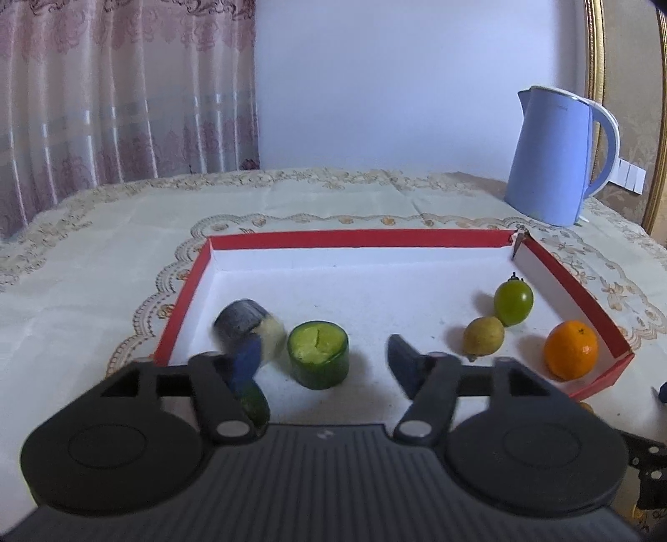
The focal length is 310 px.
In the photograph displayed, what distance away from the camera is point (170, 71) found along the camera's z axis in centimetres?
72.8

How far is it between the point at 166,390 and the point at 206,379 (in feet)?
0.052

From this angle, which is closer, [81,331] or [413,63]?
[81,331]

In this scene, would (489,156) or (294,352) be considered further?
(489,156)

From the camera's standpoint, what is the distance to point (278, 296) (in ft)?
0.786

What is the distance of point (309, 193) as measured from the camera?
0.452 metres

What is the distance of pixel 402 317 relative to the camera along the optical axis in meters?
0.224

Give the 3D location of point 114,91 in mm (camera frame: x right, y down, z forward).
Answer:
(-597, -492, 626)

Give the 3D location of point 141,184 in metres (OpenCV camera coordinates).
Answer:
(-0.354, -0.155, 0.509)

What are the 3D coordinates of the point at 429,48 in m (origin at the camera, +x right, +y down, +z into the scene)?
(0.348, -0.728, 0.819)

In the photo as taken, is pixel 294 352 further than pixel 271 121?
No

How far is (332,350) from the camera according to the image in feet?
0.506

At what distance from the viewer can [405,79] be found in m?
0.910

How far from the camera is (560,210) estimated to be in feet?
1.331

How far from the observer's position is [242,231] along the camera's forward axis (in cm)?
34.3

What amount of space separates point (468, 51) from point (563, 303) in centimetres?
96.4

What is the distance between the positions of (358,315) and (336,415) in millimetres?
86

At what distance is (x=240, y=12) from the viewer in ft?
2.963

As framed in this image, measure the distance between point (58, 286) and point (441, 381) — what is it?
1.147ft

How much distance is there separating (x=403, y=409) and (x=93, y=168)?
86.0cm

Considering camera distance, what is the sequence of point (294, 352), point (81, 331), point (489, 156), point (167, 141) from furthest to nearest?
point (489, 156)
point (167, 141)
point (81, 331)
point (294, 352)

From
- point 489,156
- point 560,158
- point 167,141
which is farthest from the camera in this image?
point 489,156

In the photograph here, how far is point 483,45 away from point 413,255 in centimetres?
95.9
